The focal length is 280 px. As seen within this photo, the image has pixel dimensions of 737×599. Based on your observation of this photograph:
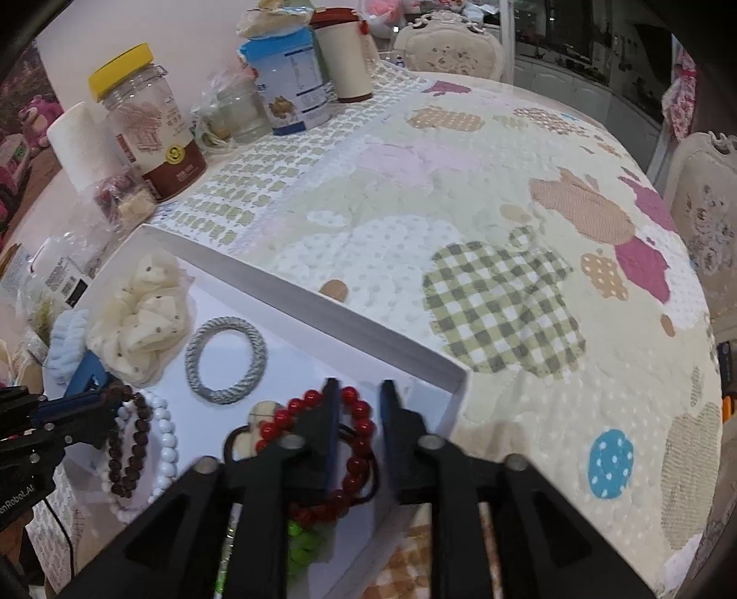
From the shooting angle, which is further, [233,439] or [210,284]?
[210,284]

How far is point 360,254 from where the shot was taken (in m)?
0.194

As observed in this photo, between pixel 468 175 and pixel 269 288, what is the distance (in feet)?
0.681

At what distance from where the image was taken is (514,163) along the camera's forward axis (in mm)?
235

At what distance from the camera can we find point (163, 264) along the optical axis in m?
0.177

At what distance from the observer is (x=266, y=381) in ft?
0.497

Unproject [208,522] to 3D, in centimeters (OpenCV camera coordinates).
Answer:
(-3.6, 5.1, 4.8)

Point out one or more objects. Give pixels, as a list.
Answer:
- red bead bracelet (356, 442)

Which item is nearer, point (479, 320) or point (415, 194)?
point (479, 320)

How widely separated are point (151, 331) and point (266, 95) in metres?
0.362

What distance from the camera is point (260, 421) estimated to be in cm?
13.2

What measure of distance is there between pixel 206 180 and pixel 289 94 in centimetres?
17.2

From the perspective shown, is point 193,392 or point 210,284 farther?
point 210,284

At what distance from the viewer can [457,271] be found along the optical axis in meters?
0.173

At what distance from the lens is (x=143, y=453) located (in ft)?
0.424

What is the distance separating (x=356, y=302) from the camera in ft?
0.569

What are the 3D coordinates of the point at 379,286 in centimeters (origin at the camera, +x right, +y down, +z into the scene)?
(1.5, -1.8, 17.7)

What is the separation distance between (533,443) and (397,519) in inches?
3.02
